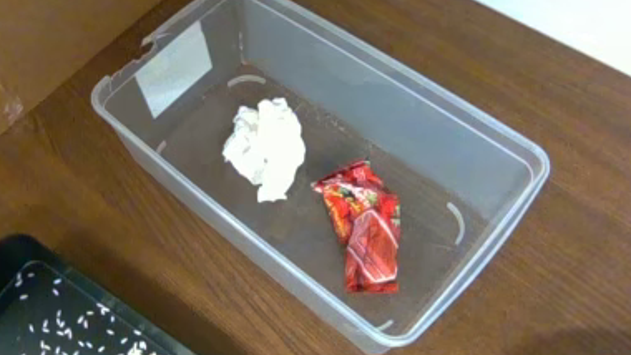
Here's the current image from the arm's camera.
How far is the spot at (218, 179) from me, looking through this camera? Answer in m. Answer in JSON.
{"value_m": 0.498}
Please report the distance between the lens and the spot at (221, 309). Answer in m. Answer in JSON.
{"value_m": 0.437}
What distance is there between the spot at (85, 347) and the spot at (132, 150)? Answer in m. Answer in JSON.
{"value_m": 0.171}
